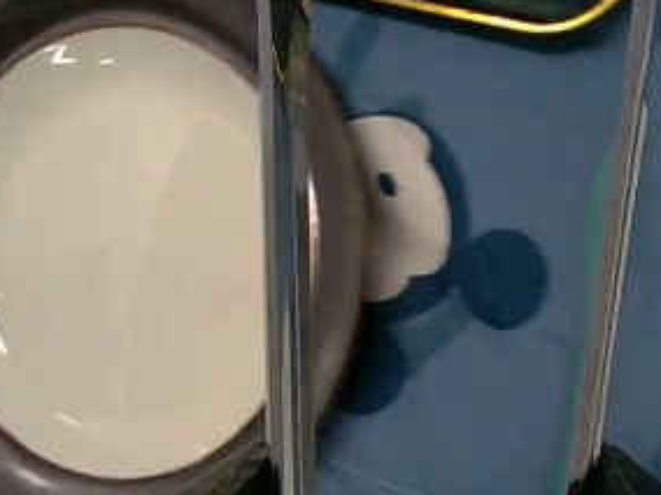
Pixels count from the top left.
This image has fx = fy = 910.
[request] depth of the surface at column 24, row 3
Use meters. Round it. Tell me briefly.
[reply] Close to 0.38 m.
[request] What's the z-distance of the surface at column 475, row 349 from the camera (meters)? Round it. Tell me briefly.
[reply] Somewhere near 0.32 m.
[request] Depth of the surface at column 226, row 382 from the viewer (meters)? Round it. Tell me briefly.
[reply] Approximately 0.35 m.
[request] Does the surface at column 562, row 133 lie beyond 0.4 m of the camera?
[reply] No
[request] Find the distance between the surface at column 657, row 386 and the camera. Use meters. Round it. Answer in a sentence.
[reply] That's 0.29 m.
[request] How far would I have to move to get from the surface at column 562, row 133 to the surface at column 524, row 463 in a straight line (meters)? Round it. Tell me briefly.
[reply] Looks like 0.11 m.
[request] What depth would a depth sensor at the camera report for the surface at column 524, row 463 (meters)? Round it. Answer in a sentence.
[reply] The surface at column 524, row 463 sits about 0.31 m away.
